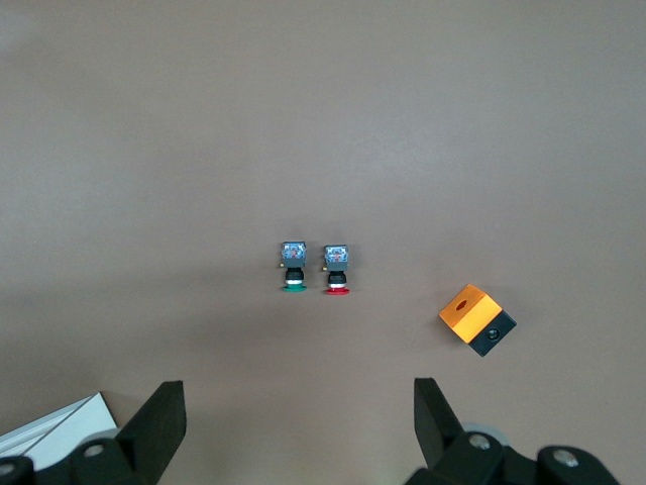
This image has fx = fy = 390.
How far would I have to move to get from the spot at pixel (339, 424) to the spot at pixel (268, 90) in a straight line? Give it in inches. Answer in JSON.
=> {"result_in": 22.4}
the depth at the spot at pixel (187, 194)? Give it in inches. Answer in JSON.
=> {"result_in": 24.8}
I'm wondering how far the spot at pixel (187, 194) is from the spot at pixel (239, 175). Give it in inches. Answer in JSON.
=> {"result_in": 3.6}
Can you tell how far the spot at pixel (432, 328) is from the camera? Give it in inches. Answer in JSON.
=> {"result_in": 25.6}
